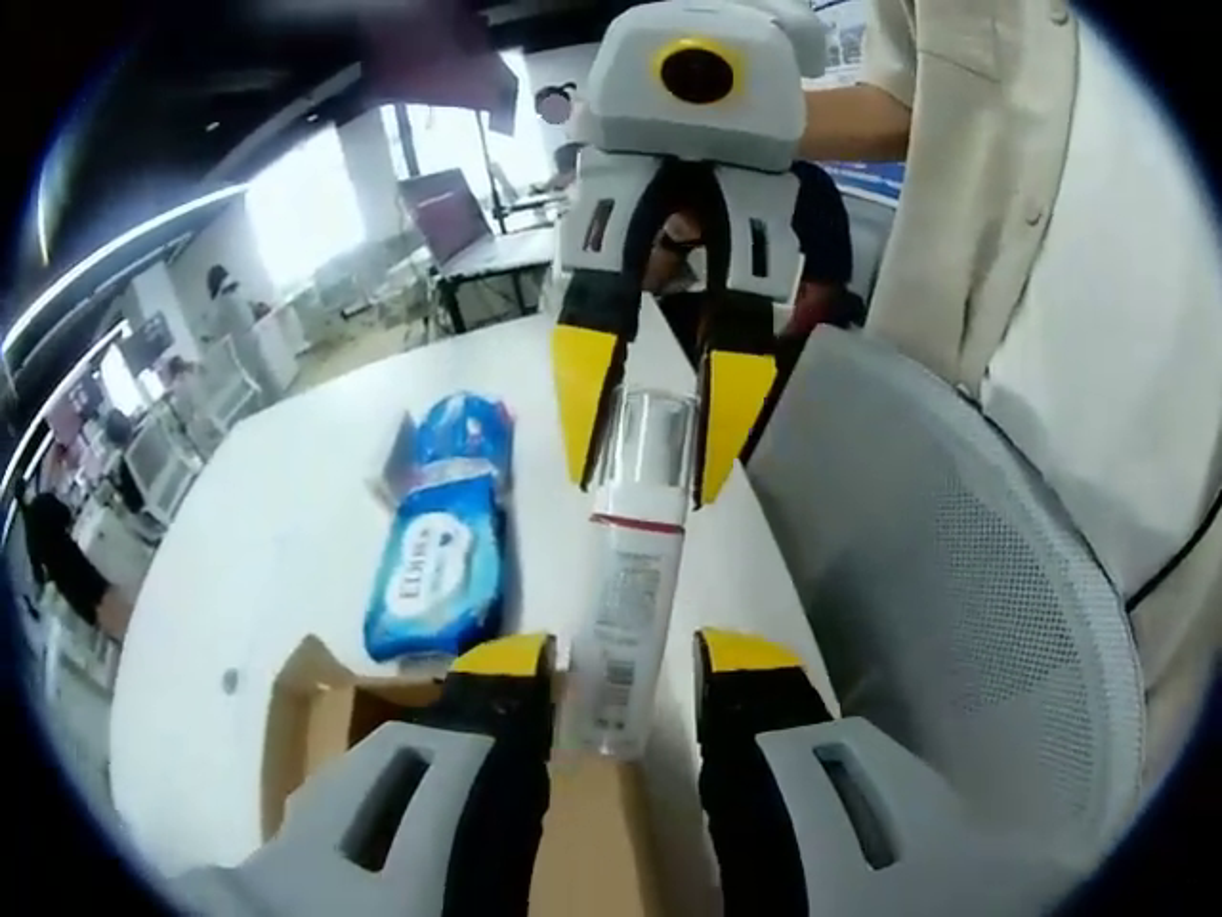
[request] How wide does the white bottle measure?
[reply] about 24 millimeters
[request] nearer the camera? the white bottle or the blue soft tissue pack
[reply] the white bottle
